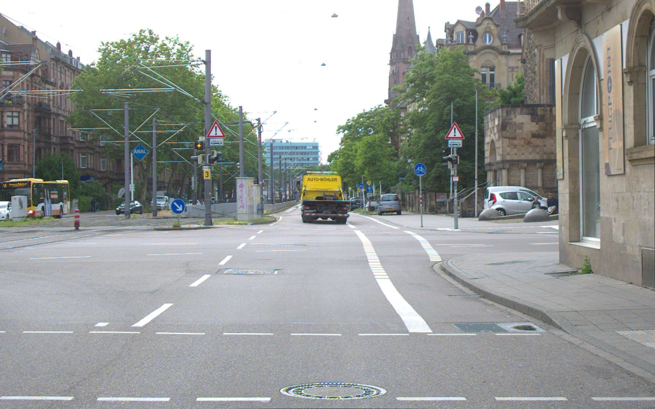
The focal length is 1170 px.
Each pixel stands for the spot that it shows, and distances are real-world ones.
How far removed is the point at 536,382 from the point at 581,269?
1174cm

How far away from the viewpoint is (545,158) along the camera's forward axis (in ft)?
236

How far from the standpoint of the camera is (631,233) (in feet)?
57.3

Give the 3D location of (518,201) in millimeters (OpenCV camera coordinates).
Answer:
(10552, 93, 63970)

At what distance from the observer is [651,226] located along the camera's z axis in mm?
16361

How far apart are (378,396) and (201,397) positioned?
1.28 m

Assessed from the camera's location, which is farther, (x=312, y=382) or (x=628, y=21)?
(x=628, y=21)

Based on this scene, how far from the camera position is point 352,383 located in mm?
9135

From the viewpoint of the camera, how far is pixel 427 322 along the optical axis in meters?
13.6

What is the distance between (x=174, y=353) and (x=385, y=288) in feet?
29.2

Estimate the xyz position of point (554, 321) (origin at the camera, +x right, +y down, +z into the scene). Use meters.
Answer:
(2.64, 1.39, 13.46)

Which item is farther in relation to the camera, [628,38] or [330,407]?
[628,38]

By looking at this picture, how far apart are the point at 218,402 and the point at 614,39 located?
11.8 m

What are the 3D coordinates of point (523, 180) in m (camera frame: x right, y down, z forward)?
(12.23, -1.24, 72.26)

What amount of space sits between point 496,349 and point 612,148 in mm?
8220

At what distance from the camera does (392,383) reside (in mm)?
9009

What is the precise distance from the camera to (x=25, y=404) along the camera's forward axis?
8.05m

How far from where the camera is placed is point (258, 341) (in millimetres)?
11726

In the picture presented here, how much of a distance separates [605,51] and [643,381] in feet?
34.9

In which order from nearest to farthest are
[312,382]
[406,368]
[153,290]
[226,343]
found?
1. [312,382]
2. [406,368]
3. [226,343]
4. [153,290]

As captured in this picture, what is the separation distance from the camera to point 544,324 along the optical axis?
13.5 metres

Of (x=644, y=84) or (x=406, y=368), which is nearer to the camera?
(x=406, y=368)

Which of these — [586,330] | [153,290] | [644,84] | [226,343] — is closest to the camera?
[226,343]
